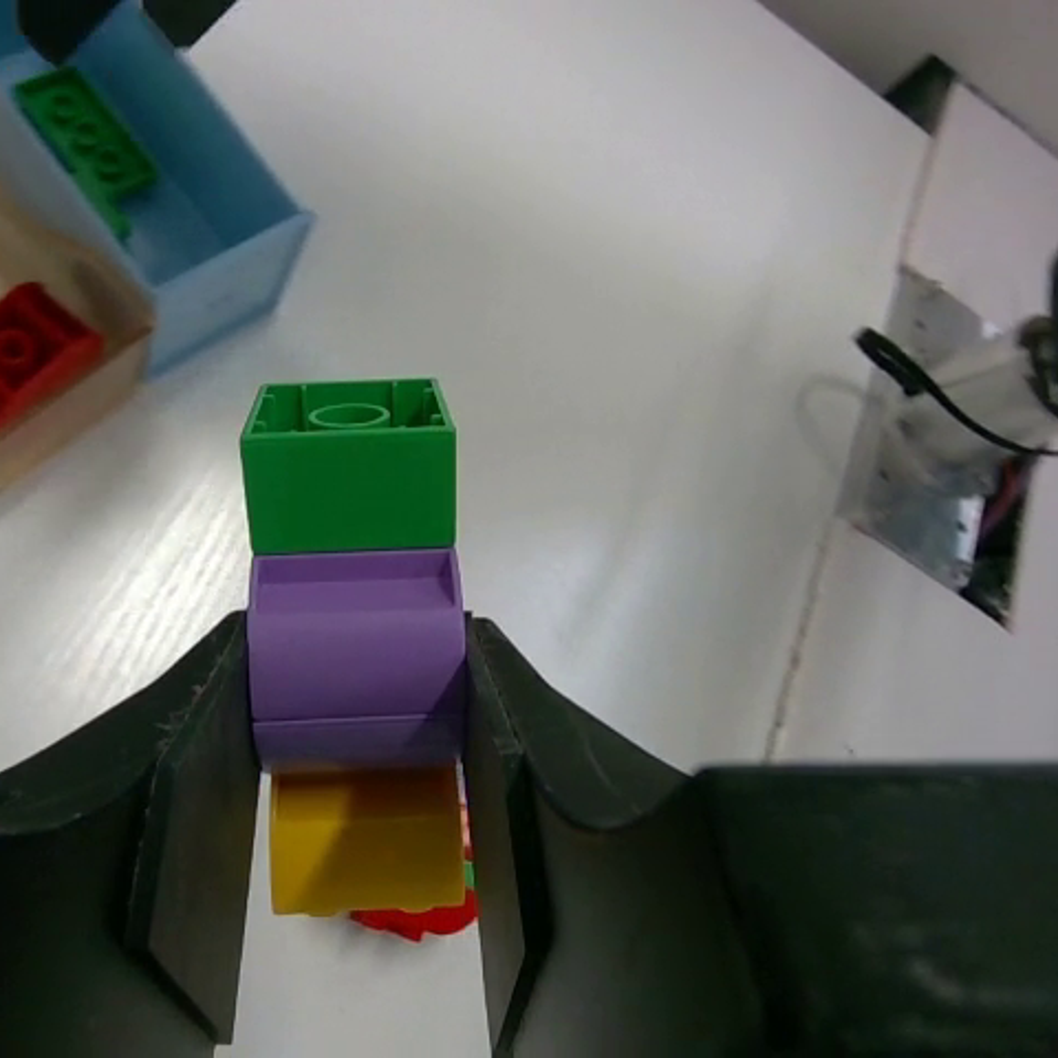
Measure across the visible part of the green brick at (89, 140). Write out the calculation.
True size: about 7.0 cm
Opposite edges: (39, 75), (132, 195)
Size in pixels = sqrt((132 - 39)^2 + (195 - 75)^2) = 152 px
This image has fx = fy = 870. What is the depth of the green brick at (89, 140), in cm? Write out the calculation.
Depth = focal length * true size / size in pixels = 870 * 7.0 / 152 = 40.1 cm
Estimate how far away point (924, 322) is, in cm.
55.2
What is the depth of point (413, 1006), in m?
0.339
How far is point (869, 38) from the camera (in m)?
0.635
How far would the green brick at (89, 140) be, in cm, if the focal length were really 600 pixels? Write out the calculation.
Depth = focal length * true size / size in pixels = 600 * 7.0 / 152 = 27.6 cm
